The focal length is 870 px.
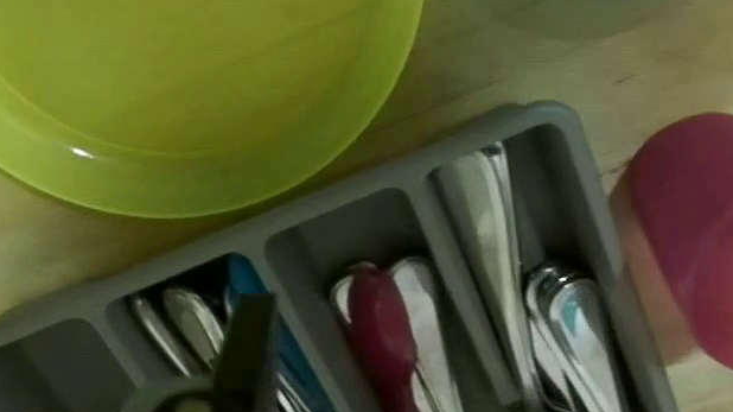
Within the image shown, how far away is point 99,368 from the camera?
373mm

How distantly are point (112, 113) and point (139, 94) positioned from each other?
1.3cm

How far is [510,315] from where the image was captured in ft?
1.13

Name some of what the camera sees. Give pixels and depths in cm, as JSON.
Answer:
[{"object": "grey compartmented utensil tray", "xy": [45, 375], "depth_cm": 37.2}, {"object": "pink spoon", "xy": [387, 329], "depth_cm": 35.0}]

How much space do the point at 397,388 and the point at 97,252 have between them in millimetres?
138

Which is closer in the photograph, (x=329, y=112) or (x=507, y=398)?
(x=329, y=112)

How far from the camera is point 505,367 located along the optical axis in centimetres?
35.2

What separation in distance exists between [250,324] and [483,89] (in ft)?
0.71

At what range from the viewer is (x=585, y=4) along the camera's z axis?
0.33 metres

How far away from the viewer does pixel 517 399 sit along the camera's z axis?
36.2cm

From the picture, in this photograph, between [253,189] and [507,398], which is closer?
[253,189]

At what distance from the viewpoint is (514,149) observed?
0.34 meters

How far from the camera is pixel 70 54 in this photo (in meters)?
0.32

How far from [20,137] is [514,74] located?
0.614 feet

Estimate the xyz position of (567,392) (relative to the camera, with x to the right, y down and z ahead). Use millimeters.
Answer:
(90, 84, 392)

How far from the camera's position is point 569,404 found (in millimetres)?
394

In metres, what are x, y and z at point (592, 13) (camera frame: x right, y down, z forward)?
(0.083, -0.071, 0.326)

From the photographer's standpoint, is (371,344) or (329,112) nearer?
(329,112)
